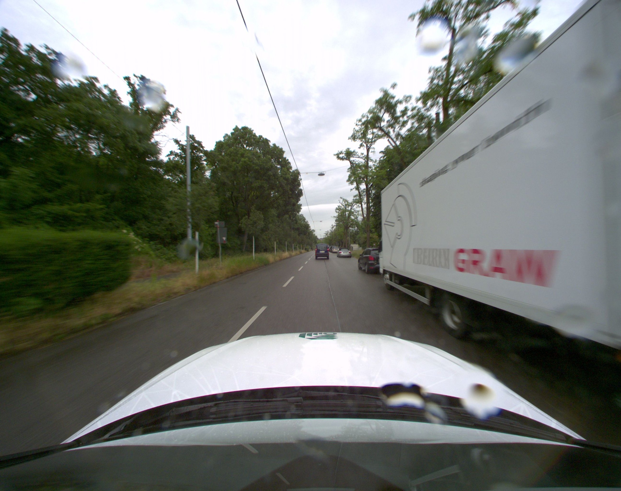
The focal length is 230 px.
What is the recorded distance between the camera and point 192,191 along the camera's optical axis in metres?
9.70

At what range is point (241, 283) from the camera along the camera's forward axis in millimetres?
10105

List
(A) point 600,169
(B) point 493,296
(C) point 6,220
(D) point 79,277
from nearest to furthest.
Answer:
(A) point 600,169 < (B) point 493,296 < (D) point 79,277 < (C) point 6,220

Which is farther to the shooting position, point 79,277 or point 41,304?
point 79,277

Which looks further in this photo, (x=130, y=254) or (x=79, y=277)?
(x=130, y=254)

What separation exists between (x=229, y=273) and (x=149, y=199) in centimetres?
1166

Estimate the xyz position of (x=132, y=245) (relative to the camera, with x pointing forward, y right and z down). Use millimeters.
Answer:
(6107, -4782, 35)

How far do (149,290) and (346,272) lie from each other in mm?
8960

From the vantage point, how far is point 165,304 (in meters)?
7.30

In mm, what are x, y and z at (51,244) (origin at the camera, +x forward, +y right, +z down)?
(4450, -5036, 0)

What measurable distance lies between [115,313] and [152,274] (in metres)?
2.83

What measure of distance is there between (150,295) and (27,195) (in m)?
9.60

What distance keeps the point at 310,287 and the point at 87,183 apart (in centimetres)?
1429

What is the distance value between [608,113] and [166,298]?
30.5 feet

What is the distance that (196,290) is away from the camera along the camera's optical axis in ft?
29.1

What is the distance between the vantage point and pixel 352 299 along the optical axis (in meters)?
6.66

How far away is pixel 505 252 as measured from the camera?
2.57m

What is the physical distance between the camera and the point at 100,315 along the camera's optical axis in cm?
512

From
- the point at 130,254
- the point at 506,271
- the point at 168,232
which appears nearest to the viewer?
the point at 506,271

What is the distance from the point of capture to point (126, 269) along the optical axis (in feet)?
19.3

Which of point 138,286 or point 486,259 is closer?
point 486,259

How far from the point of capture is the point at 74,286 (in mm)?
4724

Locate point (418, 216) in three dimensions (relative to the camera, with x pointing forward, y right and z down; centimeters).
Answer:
(483, 215, -57)
